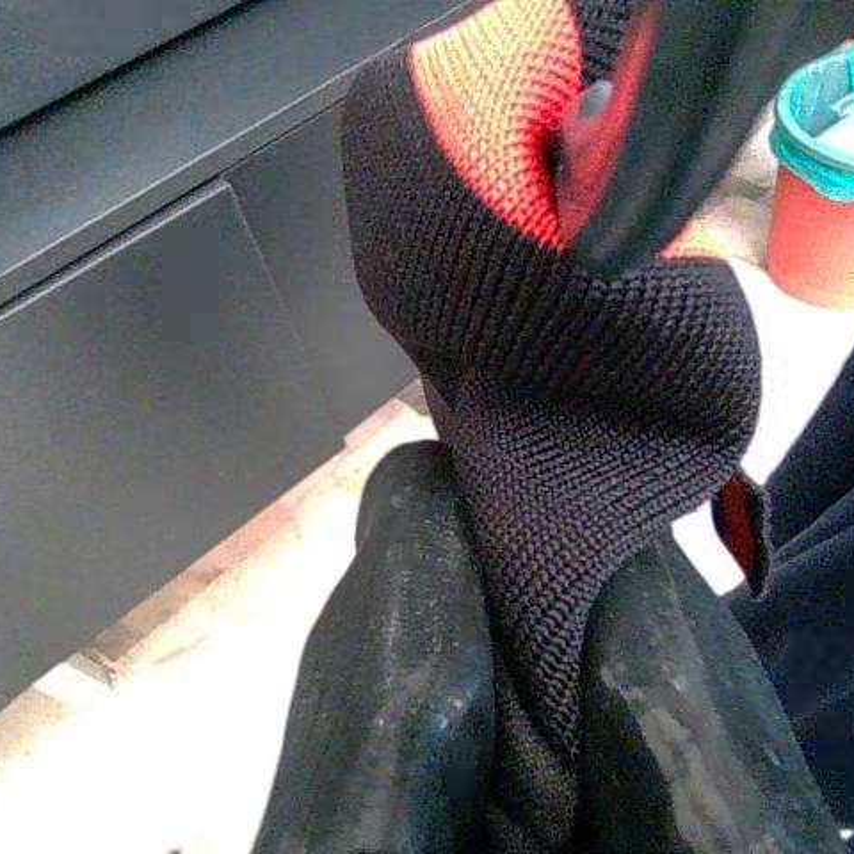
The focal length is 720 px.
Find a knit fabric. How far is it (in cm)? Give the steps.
Position in the image: (595, 404)
Edges: (449, 443), (759, 369)
Span in the image = √((759 - 449)² + (443 - 369)²) = 319 px
True span ≈ 3.0 cm
Distance = focal length · true span / span in the image = 720 · 3.0 / 319 = 6.8 cm
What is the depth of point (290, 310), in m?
0.556
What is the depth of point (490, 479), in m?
0.066
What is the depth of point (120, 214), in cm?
43.9
